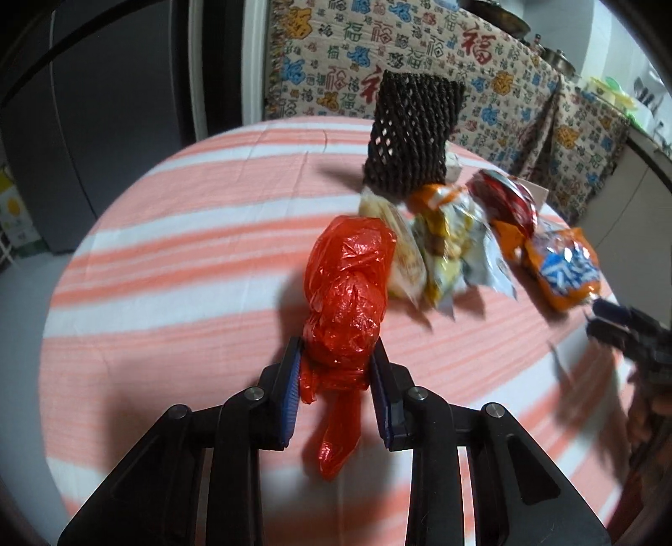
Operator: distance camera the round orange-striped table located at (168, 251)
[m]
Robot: Somewhere near 0.158 meters.
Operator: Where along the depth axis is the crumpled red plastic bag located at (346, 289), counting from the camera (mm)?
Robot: Roughly 95 millimeters from the viewpoint.
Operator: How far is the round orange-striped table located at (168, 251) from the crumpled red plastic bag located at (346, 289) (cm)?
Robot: 14.0 centimeters
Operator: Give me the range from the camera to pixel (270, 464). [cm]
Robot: Roughly 9.3 centimeters.
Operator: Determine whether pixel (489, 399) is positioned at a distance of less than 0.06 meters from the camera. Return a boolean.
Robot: false
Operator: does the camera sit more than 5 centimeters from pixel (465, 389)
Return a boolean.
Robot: true
